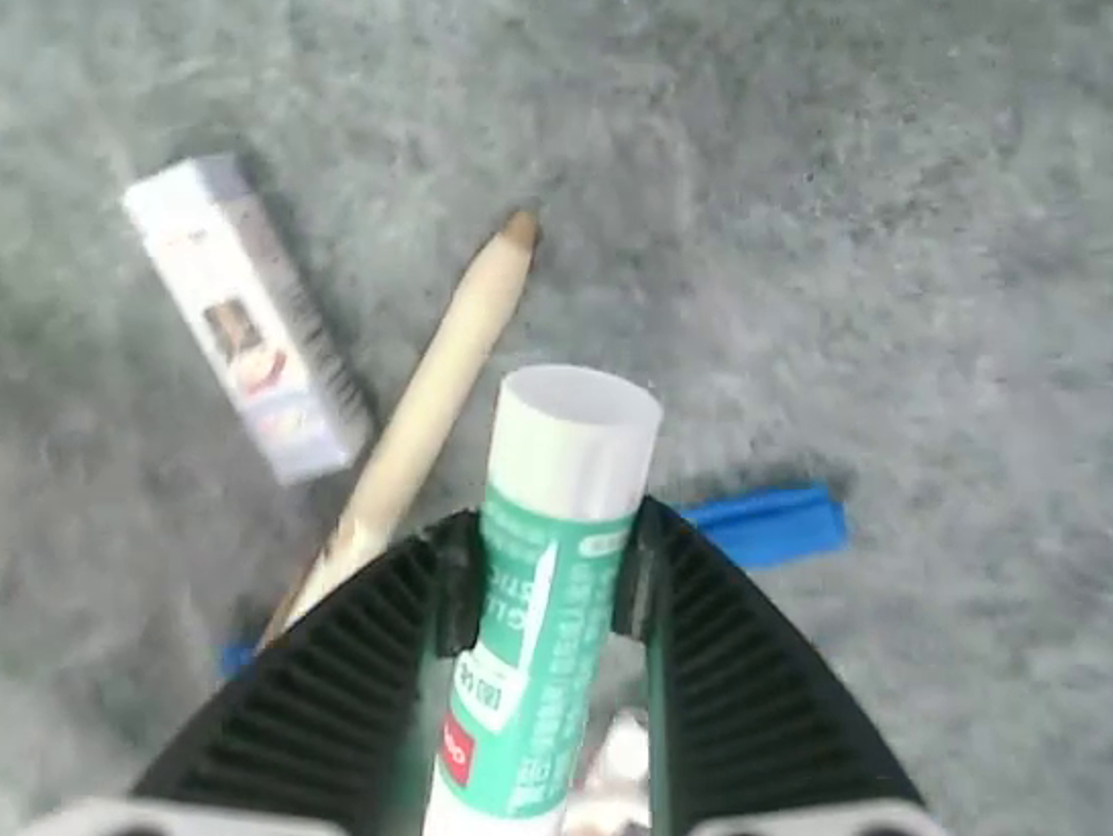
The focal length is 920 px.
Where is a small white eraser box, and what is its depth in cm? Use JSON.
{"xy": [247, 317], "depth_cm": 17.0}
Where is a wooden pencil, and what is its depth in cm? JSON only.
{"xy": [431, 410], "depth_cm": 18.1}
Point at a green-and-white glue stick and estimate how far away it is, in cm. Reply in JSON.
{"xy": [545, 594], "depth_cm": 12.4}
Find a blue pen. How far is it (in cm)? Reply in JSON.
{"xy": [757, 529], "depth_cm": 18.2}
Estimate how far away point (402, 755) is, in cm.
8.9
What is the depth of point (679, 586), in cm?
11.6
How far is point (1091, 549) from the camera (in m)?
0.185
